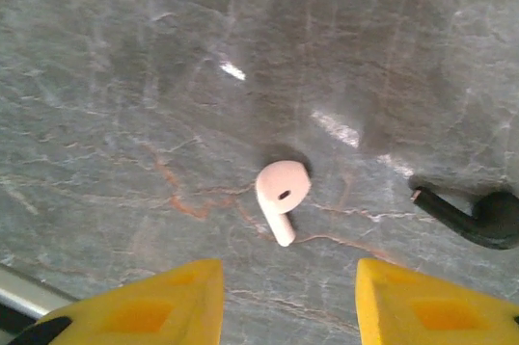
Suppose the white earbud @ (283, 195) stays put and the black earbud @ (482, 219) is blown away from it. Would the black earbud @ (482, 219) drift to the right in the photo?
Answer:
yes
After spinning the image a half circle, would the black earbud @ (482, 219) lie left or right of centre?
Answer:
left
